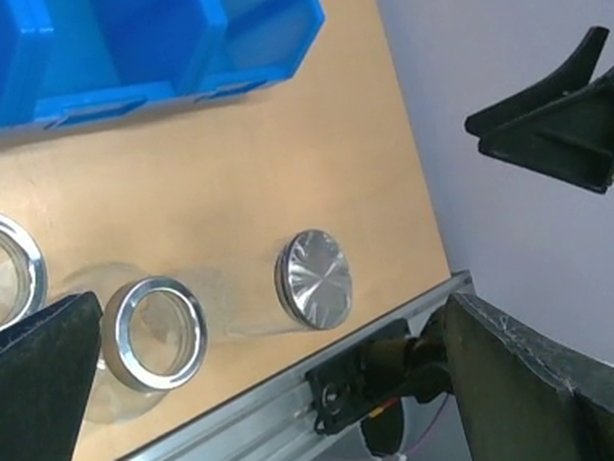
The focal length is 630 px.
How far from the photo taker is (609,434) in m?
0.074

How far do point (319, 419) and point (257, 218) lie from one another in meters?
0.209

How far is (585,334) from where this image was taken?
2.799 ft

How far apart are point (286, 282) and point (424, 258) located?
49.7cm

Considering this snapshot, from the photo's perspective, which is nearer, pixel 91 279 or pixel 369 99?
pixel 91 279

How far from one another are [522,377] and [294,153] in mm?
593

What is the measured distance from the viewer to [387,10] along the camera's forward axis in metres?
0.916

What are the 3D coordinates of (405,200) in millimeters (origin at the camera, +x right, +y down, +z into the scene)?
(133, -40, 861)

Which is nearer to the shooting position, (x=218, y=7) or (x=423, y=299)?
(x=218, y=7)

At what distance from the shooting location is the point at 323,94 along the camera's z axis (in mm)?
751

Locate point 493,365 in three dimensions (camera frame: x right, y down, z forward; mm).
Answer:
(34, 25, 115)

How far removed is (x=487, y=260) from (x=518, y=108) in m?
0.487

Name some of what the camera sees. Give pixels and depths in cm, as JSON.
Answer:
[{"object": "silver-lidded jar", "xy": [313, 278], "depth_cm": 42.1}]

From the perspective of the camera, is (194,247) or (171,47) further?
(194,247)

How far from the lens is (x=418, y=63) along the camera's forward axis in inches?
35.53

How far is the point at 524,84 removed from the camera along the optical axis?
32.76 inches

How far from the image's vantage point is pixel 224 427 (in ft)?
1.753

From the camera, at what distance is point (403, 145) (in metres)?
0.888
